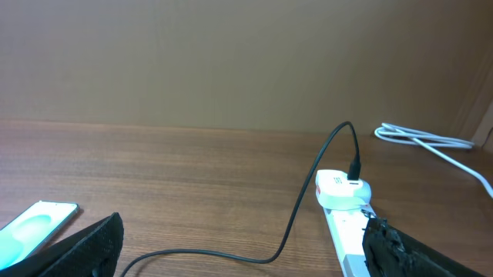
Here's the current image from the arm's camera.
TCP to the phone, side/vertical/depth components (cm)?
left: 27.2, down: 16.7 and forward: 15.7
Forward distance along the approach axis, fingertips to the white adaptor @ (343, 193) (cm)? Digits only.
19.8
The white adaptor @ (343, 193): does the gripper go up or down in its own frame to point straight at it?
down
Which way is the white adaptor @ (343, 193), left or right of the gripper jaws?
right
